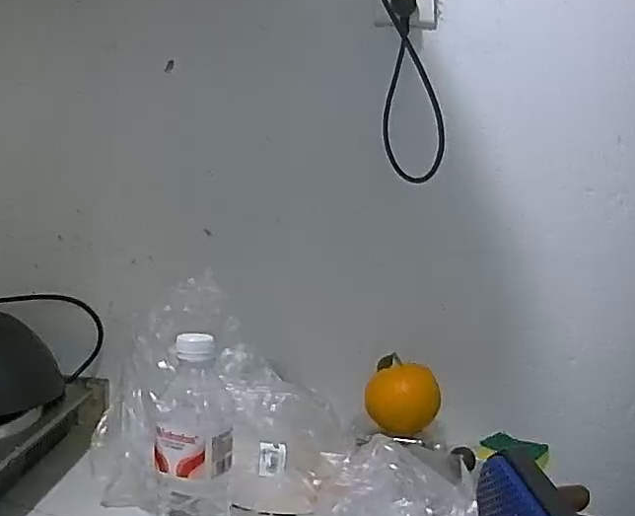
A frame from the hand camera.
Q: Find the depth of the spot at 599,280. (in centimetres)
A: The spot at 599,280 sits about 81 cm away.
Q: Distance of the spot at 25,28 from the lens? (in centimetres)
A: It's about 82 cm away.
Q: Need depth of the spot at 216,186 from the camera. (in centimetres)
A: Estimated at 83 cm.
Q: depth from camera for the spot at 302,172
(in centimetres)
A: Its depth is about 82 cm.
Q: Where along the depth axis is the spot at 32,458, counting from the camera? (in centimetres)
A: About 66 cm from the camera.
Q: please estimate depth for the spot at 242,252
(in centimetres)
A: It's about 83 cm away.
